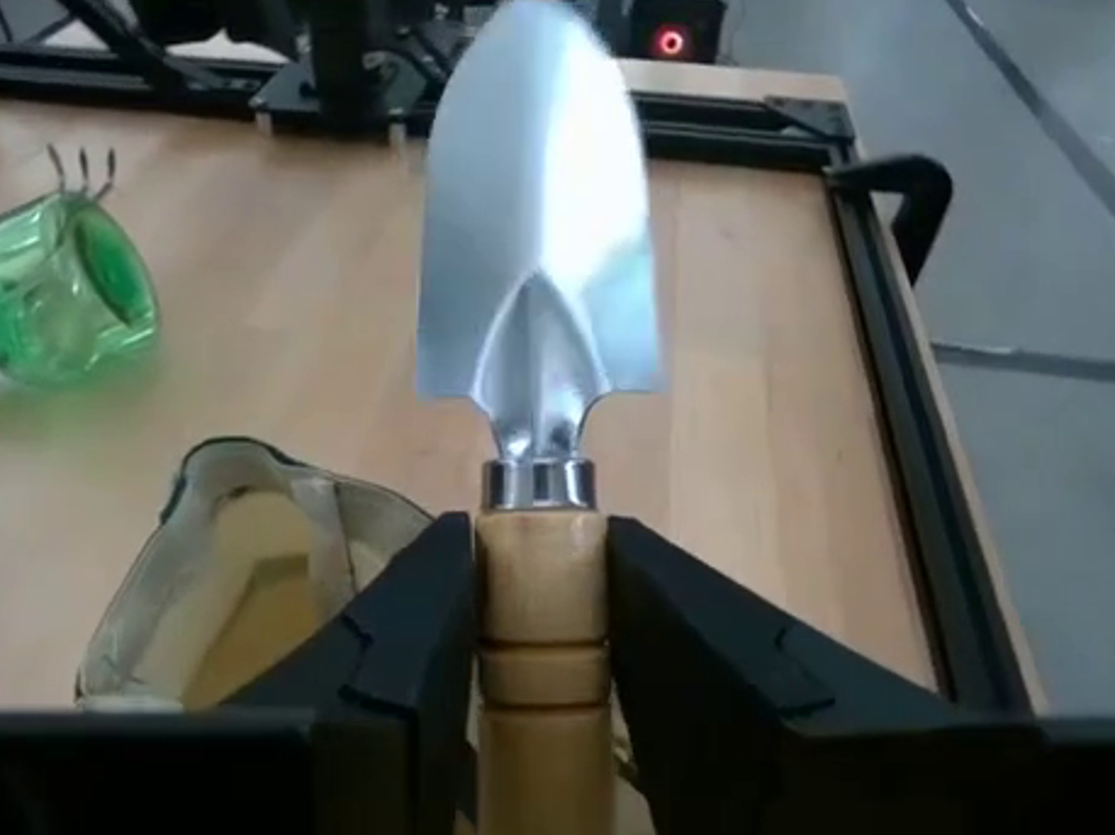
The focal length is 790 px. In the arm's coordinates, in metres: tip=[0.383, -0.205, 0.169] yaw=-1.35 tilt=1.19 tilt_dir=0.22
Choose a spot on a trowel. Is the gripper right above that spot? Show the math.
Trowel: at (534, 300)
Spot straight below the gripper: (546, 552)
Offset right in the picture: about -0.002 m
Offset up in the picture: about 0.023 m
Picture right, in the arm's axes = (cos(yaw), sin(yaw)) = (cos(-1.35), sin(-1.35)) = (0.219, -0.976)
Picture up, in the arm's axes = (-sin(yaw), cos(yaw)) = (0.976, 0.219)
Move = offset right * picture right + offset up * picture up = -0.002 * (0.219, -0.976) + 0.023 * (0.976, 0.219) = (0.022, 0.007) m
Target = tip + move = (0.383, -0.205) + (0.022, 0.007) = (0.405, -0.198) m
Length of the move = sqrt(0.022^2 + 0.007^2) = 0.023 m
Lined up (within 0.02 m)? 0.023 >= 0.02, so no
